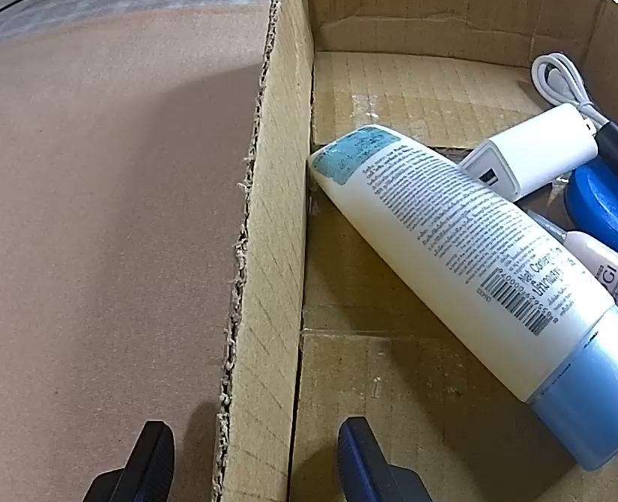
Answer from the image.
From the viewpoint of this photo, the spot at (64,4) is 0.33m away.
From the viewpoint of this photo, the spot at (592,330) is 0.11m away.
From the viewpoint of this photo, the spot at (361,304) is 0.15m away.
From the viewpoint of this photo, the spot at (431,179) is 0.15m away.
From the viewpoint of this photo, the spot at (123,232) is 0.18m away.
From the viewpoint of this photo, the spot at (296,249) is 0.14m away.
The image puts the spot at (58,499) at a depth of 0.12m.
